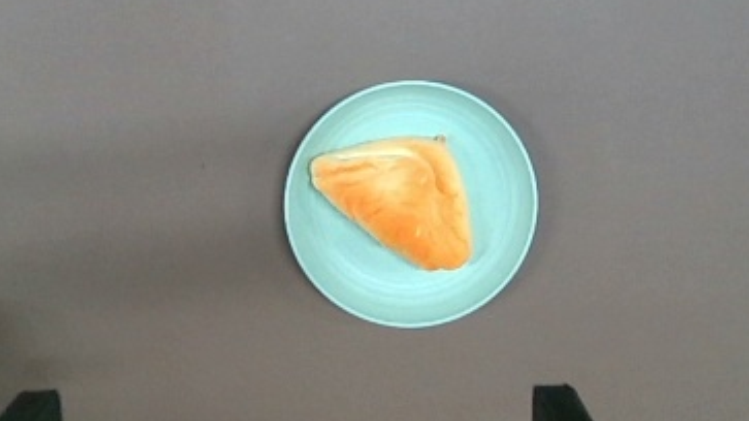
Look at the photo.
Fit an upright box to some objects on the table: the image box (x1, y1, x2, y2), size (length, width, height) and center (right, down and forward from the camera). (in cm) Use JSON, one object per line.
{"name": "light green plate", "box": [285, 80, 539, 328], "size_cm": [19.7, 19.5, 1.6], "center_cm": [2.9, -0.6, 64.7]}

